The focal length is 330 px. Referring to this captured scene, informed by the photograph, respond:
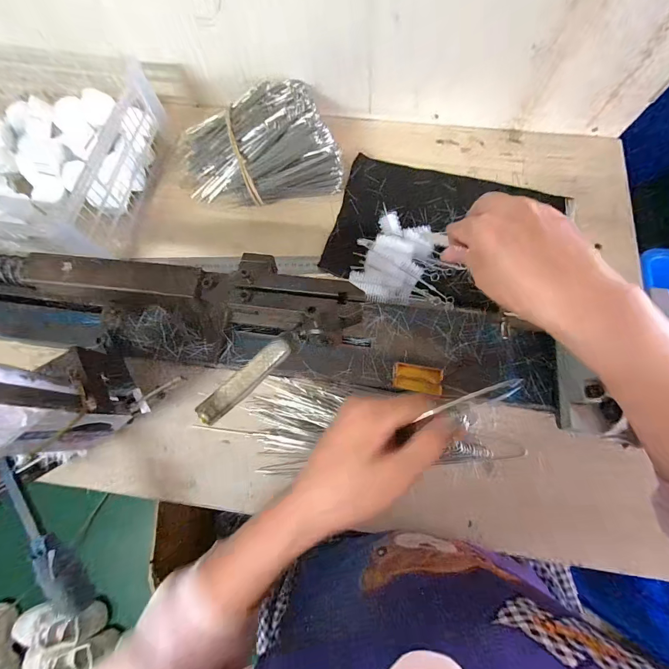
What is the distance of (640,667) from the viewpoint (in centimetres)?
17.1

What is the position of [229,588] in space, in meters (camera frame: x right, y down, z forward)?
(-0.068, 0.165, 0.214)

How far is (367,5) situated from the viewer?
38.9 cm

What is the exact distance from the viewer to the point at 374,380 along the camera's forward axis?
1.234 ft

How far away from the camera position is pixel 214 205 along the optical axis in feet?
1.624

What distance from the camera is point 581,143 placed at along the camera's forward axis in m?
0.497

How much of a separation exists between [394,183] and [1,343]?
0.568 metres

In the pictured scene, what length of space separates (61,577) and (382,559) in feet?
0.934

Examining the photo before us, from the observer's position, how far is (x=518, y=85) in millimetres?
462

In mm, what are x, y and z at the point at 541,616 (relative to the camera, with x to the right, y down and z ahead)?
(119, 163, 190)

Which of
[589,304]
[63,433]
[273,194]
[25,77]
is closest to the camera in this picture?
[589,304]

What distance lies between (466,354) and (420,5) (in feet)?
1.345

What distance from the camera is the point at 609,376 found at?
207 mm

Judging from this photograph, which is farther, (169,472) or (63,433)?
(169,472)

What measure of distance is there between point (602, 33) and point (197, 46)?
0.513 m

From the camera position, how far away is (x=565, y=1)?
1.207ft

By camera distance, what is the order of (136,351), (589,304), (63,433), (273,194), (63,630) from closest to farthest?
(589,304) < (63,433) < (136,351) < (273,194) < (63,630)

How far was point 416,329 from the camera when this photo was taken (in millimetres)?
390

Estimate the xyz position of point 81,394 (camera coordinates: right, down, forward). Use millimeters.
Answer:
(-214, 51, 279)

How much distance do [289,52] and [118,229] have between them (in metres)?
0.341

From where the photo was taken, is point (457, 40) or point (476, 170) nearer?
point (457, 40)

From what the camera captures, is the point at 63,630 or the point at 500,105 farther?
the point at 63,630

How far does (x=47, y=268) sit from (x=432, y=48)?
1.678 ft
